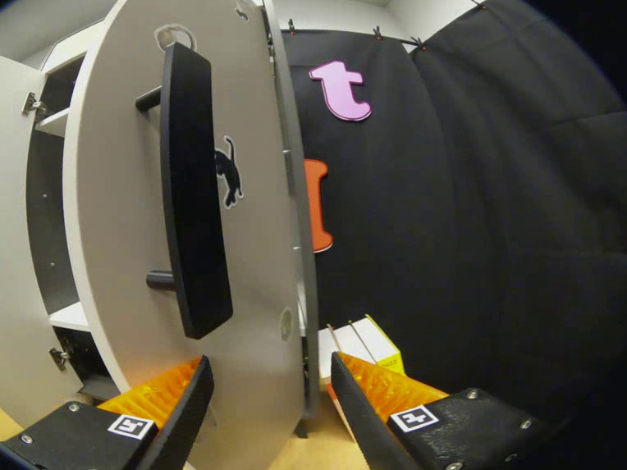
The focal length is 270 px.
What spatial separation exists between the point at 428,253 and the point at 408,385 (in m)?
0.874

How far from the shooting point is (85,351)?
374 mm

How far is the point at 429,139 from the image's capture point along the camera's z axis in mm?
864

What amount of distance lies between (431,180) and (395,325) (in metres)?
0.608

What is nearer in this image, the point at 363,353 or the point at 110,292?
the point at 110,292

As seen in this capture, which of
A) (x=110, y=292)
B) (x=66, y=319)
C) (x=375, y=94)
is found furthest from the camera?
(x=375, y=94)

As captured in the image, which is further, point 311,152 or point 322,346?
point 311,152

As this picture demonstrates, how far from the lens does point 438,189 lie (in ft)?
2.863

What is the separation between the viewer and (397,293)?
2.927 ft

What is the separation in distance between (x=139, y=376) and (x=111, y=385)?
1.714 ft

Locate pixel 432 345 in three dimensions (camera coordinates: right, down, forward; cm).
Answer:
(49.8, 49.0, 89.0)

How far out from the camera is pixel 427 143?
2.838ft

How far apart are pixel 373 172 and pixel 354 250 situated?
0.308 m

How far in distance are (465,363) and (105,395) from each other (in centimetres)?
127.4

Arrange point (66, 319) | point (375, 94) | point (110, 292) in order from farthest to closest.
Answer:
1. point (375, 94)
2. point (66, 319)
3. point (110, 292)

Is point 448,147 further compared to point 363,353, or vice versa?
point 448,147

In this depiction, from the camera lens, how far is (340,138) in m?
0.850

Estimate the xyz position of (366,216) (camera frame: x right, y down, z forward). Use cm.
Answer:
(18.1, -6.8, 87.4)

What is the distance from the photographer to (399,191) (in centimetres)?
87.1

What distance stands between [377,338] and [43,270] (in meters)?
0.687

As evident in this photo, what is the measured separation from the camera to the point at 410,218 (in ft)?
2.880

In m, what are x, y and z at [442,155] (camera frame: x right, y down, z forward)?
(0.503, -0.332, 0.868)

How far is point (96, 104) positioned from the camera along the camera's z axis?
78mm
